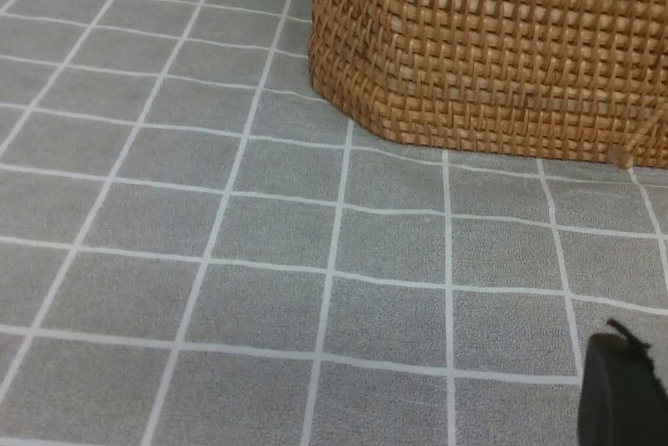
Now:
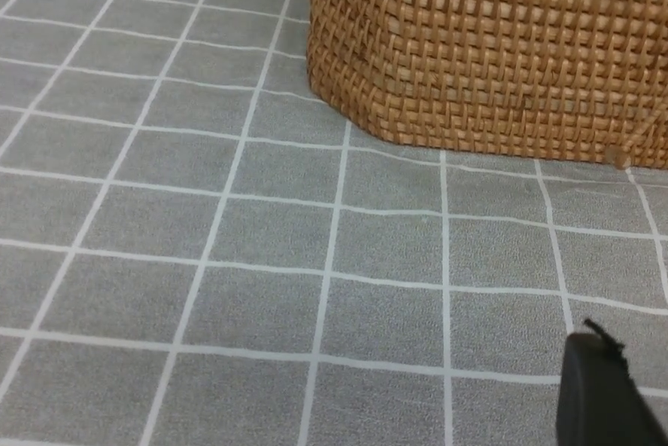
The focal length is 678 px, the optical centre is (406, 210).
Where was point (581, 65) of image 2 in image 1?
[584, 64]
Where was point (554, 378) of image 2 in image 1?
[559, 378]
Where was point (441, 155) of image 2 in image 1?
[444, 155]
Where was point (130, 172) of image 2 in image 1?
[132, 170]
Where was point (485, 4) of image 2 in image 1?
[488, 4]
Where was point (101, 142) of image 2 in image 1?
[103, 139]
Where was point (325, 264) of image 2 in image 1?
[328, 262]
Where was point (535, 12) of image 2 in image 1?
[537, 11]
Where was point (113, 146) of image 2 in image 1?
[115, 143]
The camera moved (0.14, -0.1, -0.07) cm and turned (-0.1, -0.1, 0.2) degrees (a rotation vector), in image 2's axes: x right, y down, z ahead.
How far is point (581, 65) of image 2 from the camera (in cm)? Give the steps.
Same point in image 1: (584, 64)
Lens distortion: small
Without the rotation = (584, 64) rotated by (0.1, 0.1, -0.2) degrees = (585, 62)
Parallax in x = 585 - 581 = 4 px, too small to triangulate
Estimated depth ≈ 30.4 cm
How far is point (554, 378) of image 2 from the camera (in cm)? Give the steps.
Same point in image 1: (559, 378)
Lens distortion: small
Without the rotation = (559, 378) rotated by (0.1, 0.1, -0.2) degrees = (561, 376)
Parallax in x = 561 - 554 = 7 px, too small to triangulate
Estimated depth ≈ 24.8 cm
